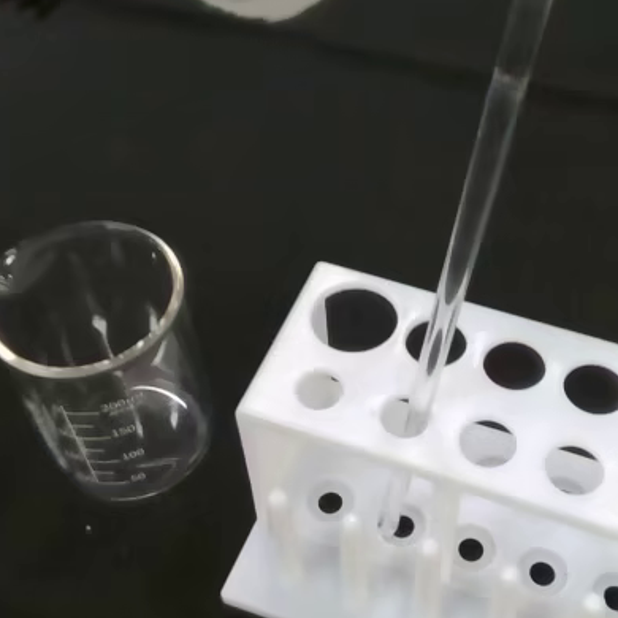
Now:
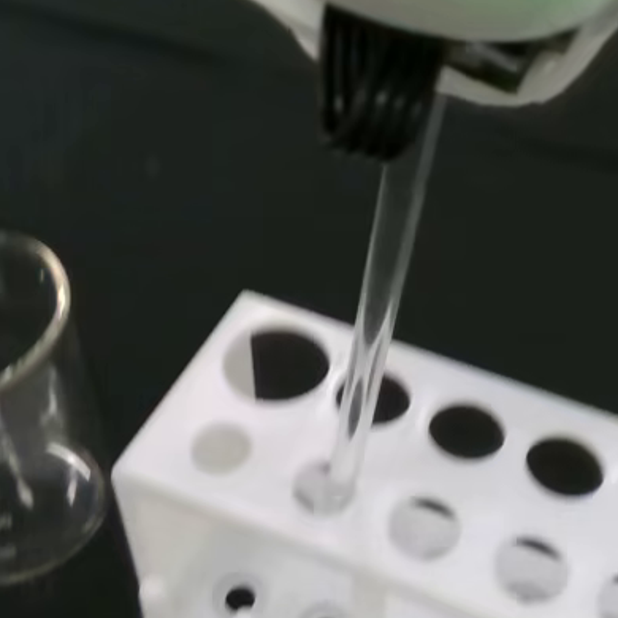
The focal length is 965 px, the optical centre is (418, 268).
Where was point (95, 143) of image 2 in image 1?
[153, 120]
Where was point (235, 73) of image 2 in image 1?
[269, 45]
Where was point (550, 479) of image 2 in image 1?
[583, 400]
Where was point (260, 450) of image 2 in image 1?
[350, 390]
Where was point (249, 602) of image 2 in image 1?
[337, 510]
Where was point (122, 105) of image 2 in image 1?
[172, 82]
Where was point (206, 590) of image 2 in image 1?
[302, 502]
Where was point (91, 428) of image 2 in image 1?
[200, 381]
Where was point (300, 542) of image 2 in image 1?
[391, 459]
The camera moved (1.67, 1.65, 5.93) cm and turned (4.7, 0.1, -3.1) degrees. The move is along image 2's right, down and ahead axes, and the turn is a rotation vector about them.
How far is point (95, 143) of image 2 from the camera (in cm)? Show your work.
Match in image 1: (153, 120)
Lens distortion: small
Corrected for the turn = (153, 120) rotated by (-4.7, -0.1, 3.1) degrees = (160, 186)
Disparity in x = 160 - 95 = 65 px
Pixels from centre = 160 - 418 = -258 px
Depth = (focal length × move right - pixels from centre × move ahead) / disparity = (965 × 1.67 - (-258) × 5.93) / 65 = (1611.55 - (-1529.94)) / 65 = 3141.49 / 65 = 48.3 cm
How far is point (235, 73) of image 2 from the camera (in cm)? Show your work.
Match in image 1: (269, 45)
Lens distortion: small
Corrected for the turn = (269, 45) rotated by (-4.7, -0.1, 3.1) degrees = (280, 119)
Disparity in y = 119 - 73 = 46 px
Pixels from centre = 119 - 268 = -149 px
Depth = (focal length × move down - pixels from centre × move ahead) / disparity = (965 × 1.65 - (-149) × 5.93) / 46 = (1592.25 - (-883.57)) / 46 = 2475.82 / 46 = 53.8 cm
